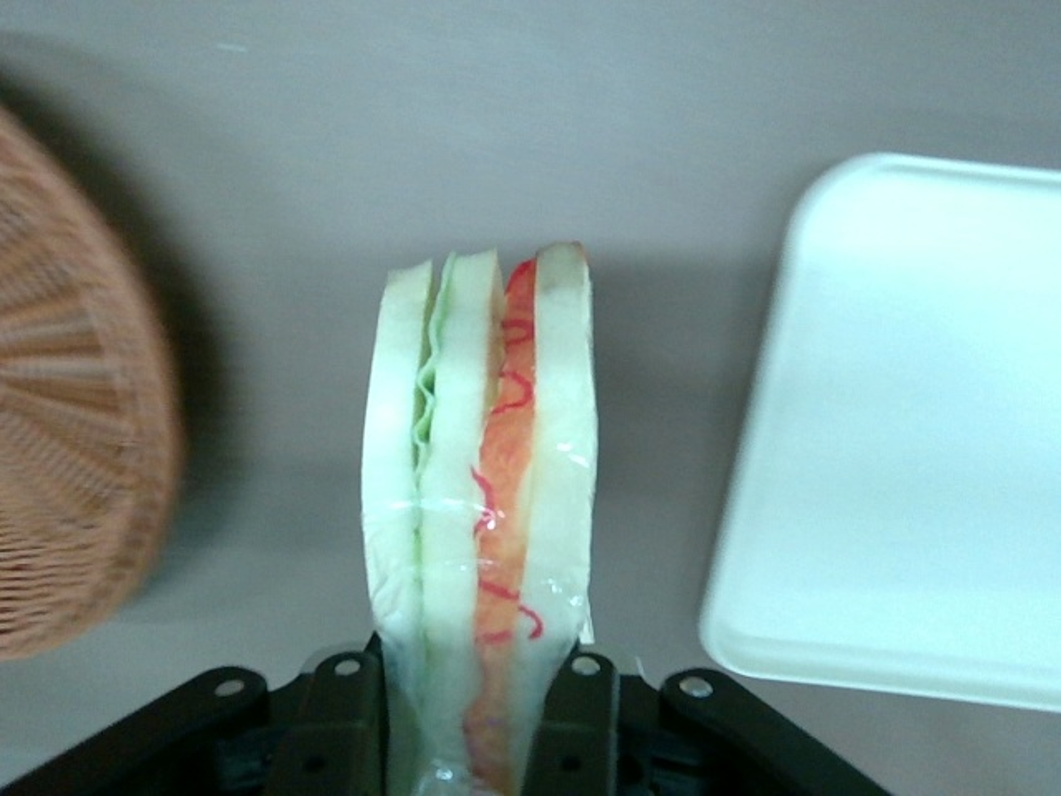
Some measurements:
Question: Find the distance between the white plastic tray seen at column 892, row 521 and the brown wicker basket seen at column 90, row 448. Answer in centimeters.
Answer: 40.5

